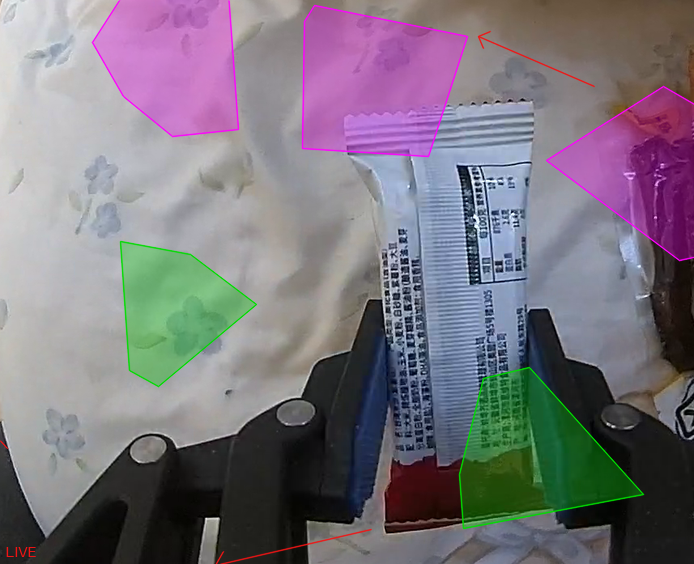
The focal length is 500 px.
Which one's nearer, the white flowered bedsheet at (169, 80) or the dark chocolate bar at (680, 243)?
the dark chocolate bar
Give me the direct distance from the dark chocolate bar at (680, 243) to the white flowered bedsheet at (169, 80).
203mm
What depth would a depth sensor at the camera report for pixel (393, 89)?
167mm
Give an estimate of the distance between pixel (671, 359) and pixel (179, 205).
188mm
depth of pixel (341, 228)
168mm
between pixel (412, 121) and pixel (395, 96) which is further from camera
pixel (395, 96)
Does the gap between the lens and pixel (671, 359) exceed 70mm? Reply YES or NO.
YES
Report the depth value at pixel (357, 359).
99mm
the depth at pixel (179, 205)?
175mm
